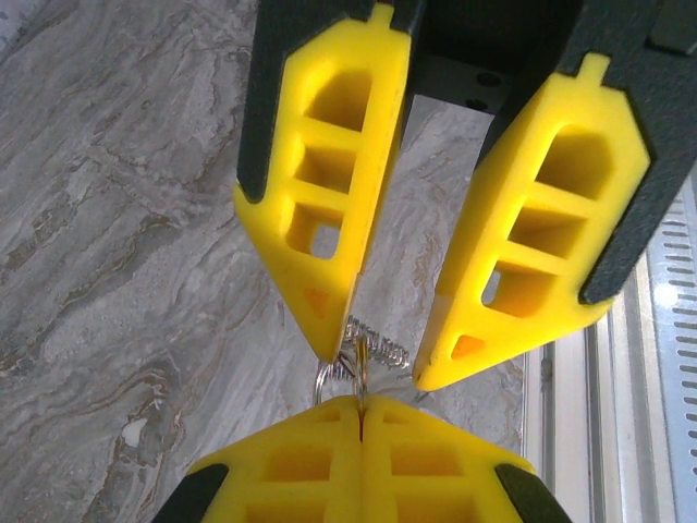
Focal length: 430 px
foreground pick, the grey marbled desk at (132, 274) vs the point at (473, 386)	point at (473, 386)
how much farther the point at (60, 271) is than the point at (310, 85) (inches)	13.6
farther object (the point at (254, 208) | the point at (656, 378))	point at (656, 378)
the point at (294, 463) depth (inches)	2.9
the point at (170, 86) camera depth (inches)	20.4
